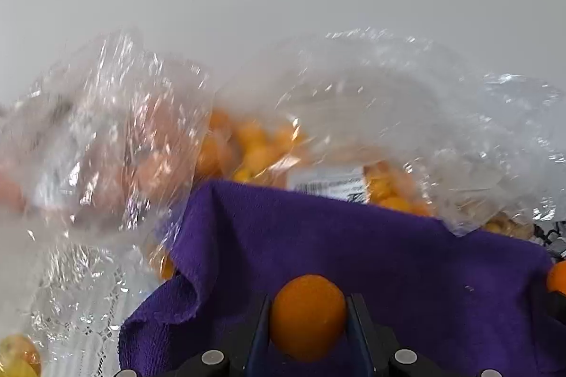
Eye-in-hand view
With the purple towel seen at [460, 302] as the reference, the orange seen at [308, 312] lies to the left in the picture.
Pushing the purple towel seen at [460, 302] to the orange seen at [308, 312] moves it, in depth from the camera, closer
